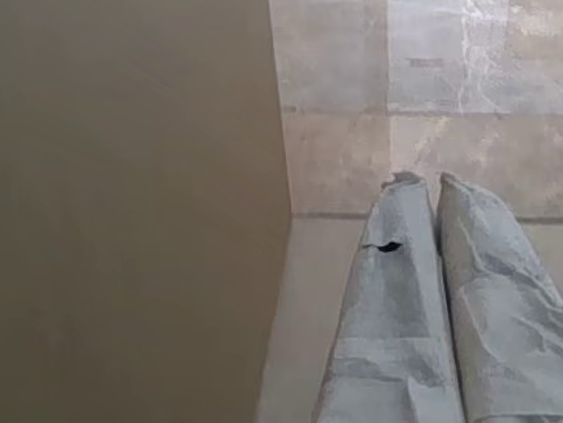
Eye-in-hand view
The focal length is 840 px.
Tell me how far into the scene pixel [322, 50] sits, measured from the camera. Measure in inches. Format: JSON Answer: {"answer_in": 58.2}
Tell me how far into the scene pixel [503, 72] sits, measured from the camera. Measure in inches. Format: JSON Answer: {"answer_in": 54.2}
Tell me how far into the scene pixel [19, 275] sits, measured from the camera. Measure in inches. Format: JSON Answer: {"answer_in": 14.3}
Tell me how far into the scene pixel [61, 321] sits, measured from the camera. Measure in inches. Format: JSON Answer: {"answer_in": 16.0}
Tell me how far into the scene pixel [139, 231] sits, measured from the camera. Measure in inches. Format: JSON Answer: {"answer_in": 20.4}
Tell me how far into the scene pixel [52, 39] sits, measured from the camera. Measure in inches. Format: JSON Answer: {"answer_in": 15.5}
